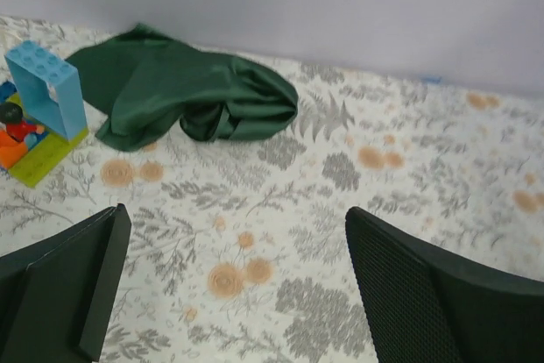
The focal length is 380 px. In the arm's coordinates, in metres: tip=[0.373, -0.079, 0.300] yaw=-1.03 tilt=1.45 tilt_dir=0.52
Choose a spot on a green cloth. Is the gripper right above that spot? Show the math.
Green cloth: at (157, 82)
Going straight down, the gripper lands at: (174, 330)
Error right in the picture ≈ -0.054 m
Error up in the picture ≈ 0.279 m
Picture right, in the arm's axes = (cos(yaw), sin(yaw)) = (cos(-1.03), sin(-1.03)) = (0.515, -0.857)
Picture up, in the arm's axes = (-sin(yaw), cos(yaw)) = (0.857, 0.515)
Move = error right × picture right + error up × picture up = -0.054 × (0.515, -0.857) + 0.279 × (0.857, 0.515) = (0.211, 0.190) m
Goal = tip + move = (0.373, -0.079) + (0.211, 0.190) = (0.584, 0.111) m
Distance to move = √(0.211² + 0.190²) = 0.284 m
Lined up (within 0.02 m)? 0.284 ≥ 0.02, so no
